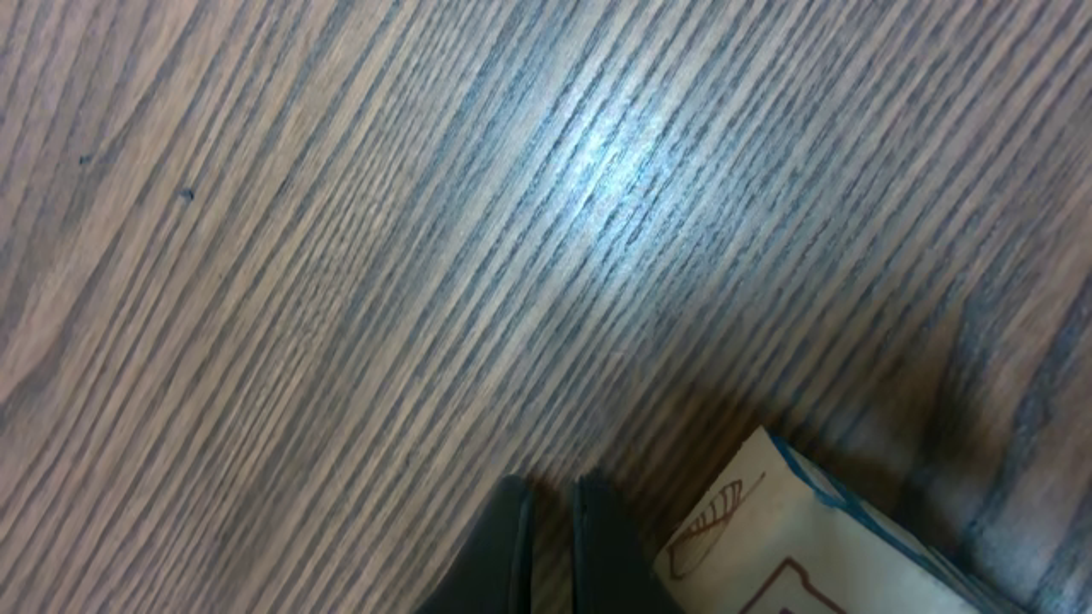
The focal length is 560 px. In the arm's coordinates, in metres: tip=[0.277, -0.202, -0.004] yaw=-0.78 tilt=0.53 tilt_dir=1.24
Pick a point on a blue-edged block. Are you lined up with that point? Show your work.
Blue-edged block: pixel (802, 546)
Where the gripper would land: (548, 496)
Gap right in the image ≈ 0.038 m
Gap up in the image ≈ 0.005 m (measured parallel to the ground, though from here the point appears below the landing spot)
Image right, in the arm's axes = (cos(yaw), sin(yaw)) = (cos(-0.78), sin(-0.78)) = (0.711, -0.703)
Image up, in the arm's axes = (-sin(yaw), cos(yaw)) = (0.703, 0.711)
Move = gap right × image right + gap up × image up = 0.038 × (0.711, -0.703) + 0.005 × (0.703, 0.711) = (0.031, -0.023) m
Target = tip + move = (0.277, -0.202) + (0.031, -0.023) = (0.308, -0.225) m
Length of the move = √(0.031² + (-0.023)²) = 0.039 m
Lined up (within 0.02 m)? 0.039 ≥ 0.02, so no
